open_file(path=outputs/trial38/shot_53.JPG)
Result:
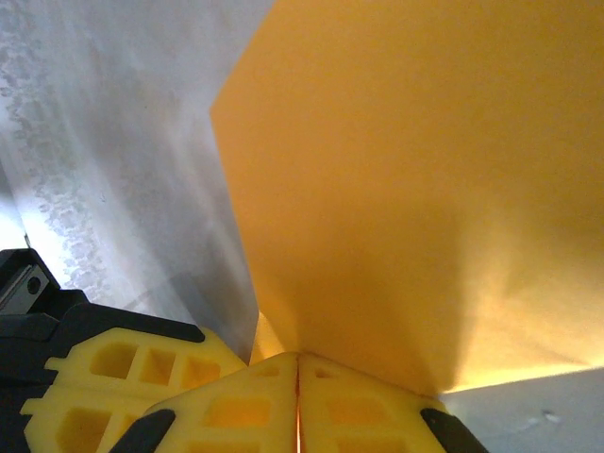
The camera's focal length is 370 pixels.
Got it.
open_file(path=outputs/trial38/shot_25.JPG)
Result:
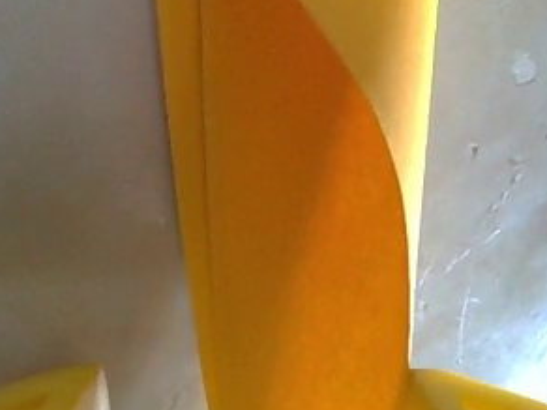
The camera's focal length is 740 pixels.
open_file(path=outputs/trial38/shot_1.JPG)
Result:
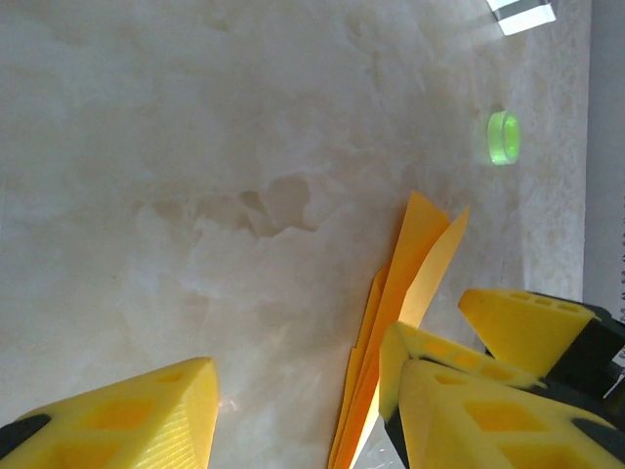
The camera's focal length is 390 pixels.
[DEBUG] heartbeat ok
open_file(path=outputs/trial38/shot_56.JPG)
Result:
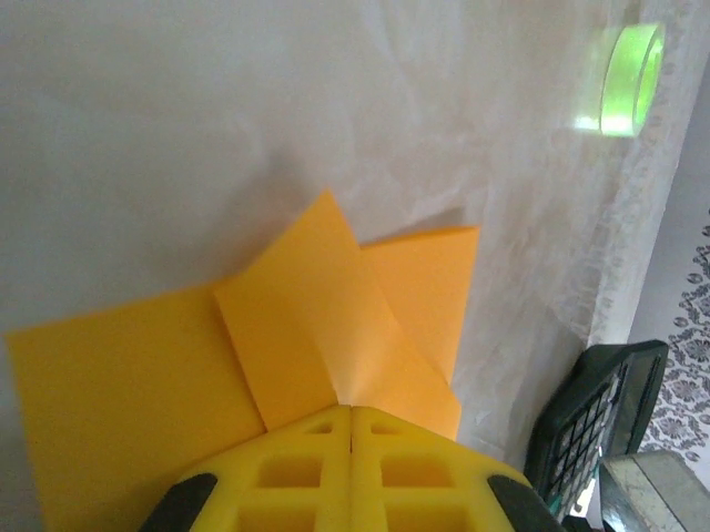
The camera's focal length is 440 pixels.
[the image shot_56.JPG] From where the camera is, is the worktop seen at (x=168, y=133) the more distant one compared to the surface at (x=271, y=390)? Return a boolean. False
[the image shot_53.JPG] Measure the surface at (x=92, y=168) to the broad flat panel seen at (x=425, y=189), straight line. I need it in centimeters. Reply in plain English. That's roughly 17.8 cm.
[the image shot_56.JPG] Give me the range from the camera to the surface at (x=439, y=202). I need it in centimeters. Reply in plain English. Approximately 10.4 cm.
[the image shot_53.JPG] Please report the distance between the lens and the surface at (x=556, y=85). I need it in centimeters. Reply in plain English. That's 4.0 cm.
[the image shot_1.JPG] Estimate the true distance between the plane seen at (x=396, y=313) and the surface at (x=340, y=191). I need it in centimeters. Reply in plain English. approx 8.1 cm
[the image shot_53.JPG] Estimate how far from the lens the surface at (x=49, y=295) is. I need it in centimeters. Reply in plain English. I'd say 13.7 cm.
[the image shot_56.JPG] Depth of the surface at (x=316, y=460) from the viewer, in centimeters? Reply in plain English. Depth: 7.0 cm.
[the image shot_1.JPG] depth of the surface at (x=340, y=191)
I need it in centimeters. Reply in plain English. The camera is 20.2 cm from the surface at (x=340, y=191).
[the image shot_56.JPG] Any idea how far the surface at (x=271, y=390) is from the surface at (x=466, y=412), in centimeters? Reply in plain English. roughly 10.2 cm
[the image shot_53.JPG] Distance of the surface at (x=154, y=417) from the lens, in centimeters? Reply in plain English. Approximately 6.2 cm.
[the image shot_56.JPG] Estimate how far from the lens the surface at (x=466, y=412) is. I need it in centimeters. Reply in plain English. It's 15.6 cm away.
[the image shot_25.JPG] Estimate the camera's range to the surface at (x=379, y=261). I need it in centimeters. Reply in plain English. That's 9.7 cm.
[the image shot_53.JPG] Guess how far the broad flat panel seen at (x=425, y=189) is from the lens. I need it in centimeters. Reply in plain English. 5.5 cm from the camera.
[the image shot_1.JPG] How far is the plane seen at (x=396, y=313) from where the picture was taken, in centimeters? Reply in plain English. 22.6 cm from the camera.
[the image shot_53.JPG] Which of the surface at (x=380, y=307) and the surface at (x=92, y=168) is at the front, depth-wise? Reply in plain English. That would be the surface at (x=380, y=307).
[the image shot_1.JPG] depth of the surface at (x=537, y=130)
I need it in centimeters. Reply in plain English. Approximately 41.5 cm.
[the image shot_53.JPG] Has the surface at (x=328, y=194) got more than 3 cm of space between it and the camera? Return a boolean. True
